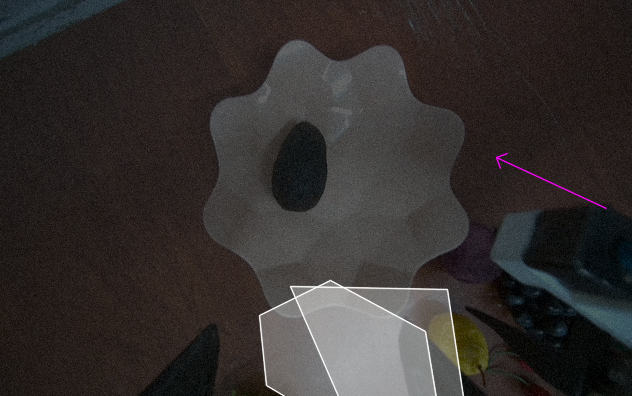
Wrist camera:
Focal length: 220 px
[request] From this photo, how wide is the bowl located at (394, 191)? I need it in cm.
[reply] 22.2
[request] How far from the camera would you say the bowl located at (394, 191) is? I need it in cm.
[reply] 23.7
